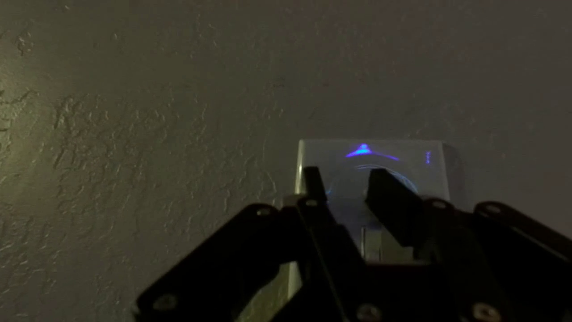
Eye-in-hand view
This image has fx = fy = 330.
The Euclidean distance from the toggle at (372,243) to the point at (157,44) measures 208 mm.
The image puts the point at (358,212) at a depth of 175 mm.
The estimated distance from the point at (4,54) to the point at (178,114) is 175 mm.
Between the toggle at (372,243) and the point at (4,54), the one lying at greater depth is the point at (4,54).
The estimated distance from the point at (358,212) to the point at (39,265) is 182 mm.
Of the point at (39,265) and the point at (157,44), the more remote from the camera is the point at (157,44).
The point at (128,78) appears at a camera distance of 237 mm.
